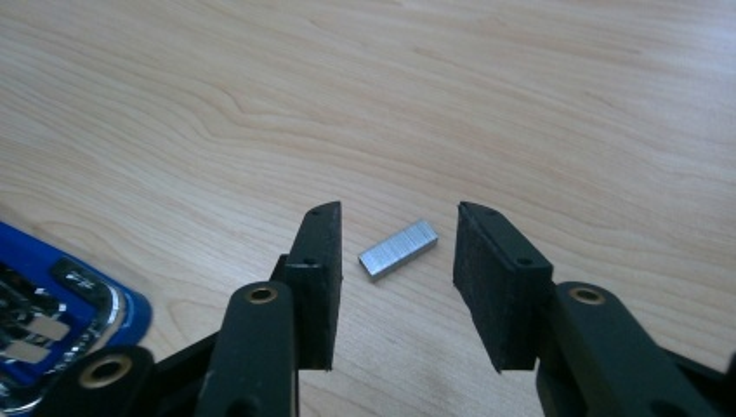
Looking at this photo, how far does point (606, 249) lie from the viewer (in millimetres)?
170

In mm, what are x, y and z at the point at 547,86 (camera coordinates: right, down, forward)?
(114, -77, 236)

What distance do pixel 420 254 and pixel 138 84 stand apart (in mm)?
235

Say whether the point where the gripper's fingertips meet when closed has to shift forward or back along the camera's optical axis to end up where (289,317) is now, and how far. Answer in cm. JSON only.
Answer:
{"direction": "back", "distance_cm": 5.1}

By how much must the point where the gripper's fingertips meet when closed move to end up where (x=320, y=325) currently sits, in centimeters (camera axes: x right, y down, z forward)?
(-1.8, 1.5, -4.2)

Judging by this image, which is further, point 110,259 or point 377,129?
point 377,129

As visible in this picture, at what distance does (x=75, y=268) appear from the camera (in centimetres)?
16.4

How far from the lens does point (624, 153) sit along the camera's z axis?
0.202 m

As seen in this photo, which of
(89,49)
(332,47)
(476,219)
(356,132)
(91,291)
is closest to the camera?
(476,219)

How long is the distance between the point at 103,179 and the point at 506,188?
22.4cm

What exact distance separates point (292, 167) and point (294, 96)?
62 millimetres

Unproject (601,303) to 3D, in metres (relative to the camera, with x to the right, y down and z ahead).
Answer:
(0.040, 0.016, 0.064)

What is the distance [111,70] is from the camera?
0.278 metres

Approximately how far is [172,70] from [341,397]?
0.252 meters

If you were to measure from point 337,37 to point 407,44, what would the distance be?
0.053m

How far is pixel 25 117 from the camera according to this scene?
0.253 metres

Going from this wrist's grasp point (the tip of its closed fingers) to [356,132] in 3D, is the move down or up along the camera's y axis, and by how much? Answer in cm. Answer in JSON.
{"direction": "up", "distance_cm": 5.1}

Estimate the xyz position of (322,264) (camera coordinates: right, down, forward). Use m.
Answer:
(-0.008, 0.010, 0.069)

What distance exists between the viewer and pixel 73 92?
264 millimetres

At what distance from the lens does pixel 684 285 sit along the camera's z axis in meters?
0.158

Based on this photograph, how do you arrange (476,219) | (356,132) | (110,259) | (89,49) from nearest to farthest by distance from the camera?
1. (476,219)
2. (110,259)
3. (356,132)
4. (89,49)

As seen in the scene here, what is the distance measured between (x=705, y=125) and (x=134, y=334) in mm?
307

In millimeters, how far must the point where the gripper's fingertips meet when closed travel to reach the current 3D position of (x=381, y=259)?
56

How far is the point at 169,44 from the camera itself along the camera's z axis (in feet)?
0.959

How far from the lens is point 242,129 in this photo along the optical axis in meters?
0.232

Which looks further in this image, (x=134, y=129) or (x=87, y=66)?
(x=87, y=66)

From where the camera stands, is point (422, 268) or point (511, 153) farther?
point (511, 153)
